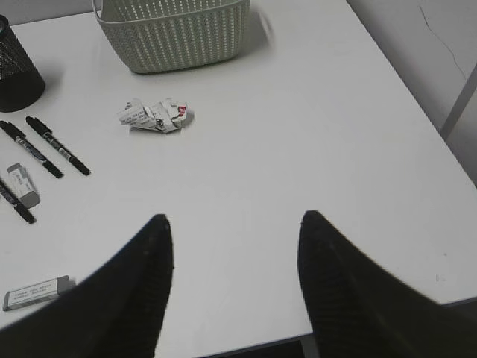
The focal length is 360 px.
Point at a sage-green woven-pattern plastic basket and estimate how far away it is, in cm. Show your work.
Pixel: (175, 33)
Edges: (106, 36), (243, 36)
Apparent size = 243 - 106 = 137 px
Actual size ~ 17.2 cm
Depth = focal length * actual size / apparent size = 360 * 17.2 / 137 = 45.2 cm
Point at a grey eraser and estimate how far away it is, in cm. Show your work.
Pixel: (36, 293)
Edges: (35, 284), (41, 302)
Apparent size = sqrt((41 - 35)**2 + (302 - 284)**2) = 19 px
Actual size ~ 1.6 cm
Depth = focal length * actual size / apparent size = 360 * 1.6 / 19 = 30.3 cm
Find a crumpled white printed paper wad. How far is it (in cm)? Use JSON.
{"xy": [155, 115], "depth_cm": 43.2}
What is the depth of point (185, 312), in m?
0.32
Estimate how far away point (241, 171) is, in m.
0.40
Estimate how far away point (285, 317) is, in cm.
30.6
